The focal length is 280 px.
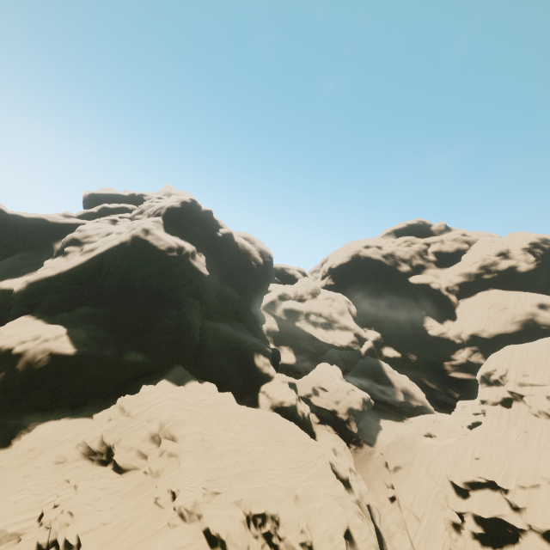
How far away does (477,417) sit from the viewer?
56219mm

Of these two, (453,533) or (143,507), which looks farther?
(453,533)

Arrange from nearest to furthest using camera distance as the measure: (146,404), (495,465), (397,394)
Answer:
(146,404) → (495,465) → (397,394)

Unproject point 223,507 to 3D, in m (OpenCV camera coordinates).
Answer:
(-3.53, 15.78, 18.67)

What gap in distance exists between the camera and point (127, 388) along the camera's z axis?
109ft

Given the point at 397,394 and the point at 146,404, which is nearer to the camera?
the point at 146,404

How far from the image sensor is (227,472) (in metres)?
22.4

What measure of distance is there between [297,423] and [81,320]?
117 feet

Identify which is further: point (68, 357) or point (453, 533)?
point (453, 533)

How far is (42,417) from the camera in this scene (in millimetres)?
26094

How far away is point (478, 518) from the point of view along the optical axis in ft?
108

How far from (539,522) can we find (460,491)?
9998mm

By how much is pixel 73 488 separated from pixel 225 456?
10718 mm

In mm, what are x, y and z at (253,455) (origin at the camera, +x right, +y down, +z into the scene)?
(-2104, 17370, 26406)

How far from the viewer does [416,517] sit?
36344mm

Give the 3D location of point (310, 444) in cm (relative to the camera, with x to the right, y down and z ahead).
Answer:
(449, 2135, 3459)

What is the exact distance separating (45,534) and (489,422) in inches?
2488

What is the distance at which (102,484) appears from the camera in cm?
1891

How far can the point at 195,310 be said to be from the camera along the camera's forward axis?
45.6m

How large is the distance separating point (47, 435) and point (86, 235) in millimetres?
31391

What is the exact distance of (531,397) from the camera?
146 ft

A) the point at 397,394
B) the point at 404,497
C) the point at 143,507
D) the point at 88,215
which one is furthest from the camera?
the point at 397,394

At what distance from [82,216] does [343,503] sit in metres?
60.0
